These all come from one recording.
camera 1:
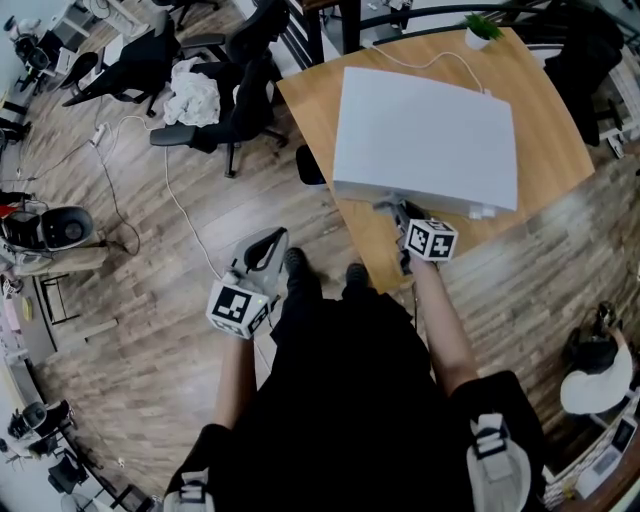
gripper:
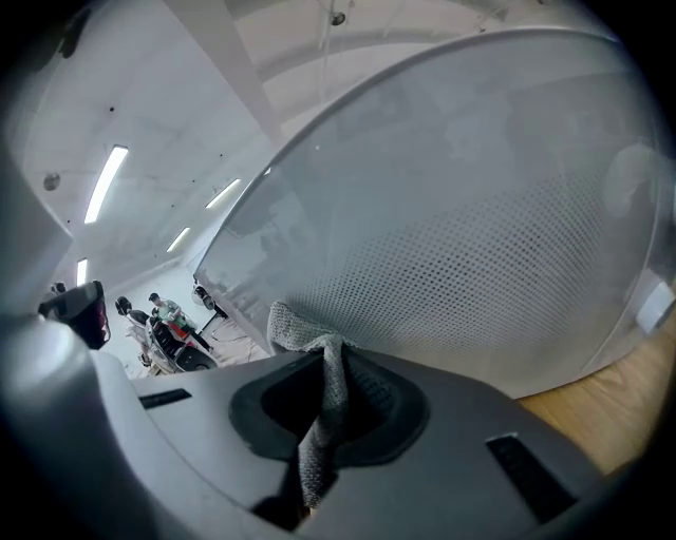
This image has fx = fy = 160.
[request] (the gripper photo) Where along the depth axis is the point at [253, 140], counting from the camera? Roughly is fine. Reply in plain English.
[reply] The camera depth at the point at [253, 140] is 326 cm.
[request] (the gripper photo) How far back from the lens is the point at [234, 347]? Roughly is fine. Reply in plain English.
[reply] The point at [234, 347] lies at roughly 236 cm from the camera.
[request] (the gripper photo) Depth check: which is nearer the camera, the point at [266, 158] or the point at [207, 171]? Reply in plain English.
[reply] Of the two, the point at [266, 158] and the point at [207, 171], the one nearest the camera is the point at [207, 171].
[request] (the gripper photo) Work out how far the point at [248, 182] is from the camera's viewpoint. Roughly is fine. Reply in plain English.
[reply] Looking through the camera, the point at [248, 182] is about 419 cm away.
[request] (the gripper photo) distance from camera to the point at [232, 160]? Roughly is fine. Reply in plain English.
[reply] The point at [232, 160] lies at roughly 347 cm from the camera.
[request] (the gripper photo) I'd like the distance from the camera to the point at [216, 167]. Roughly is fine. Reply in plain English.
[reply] Along the camera's viewing axis, the point at [216, 167] is 328 cm out.
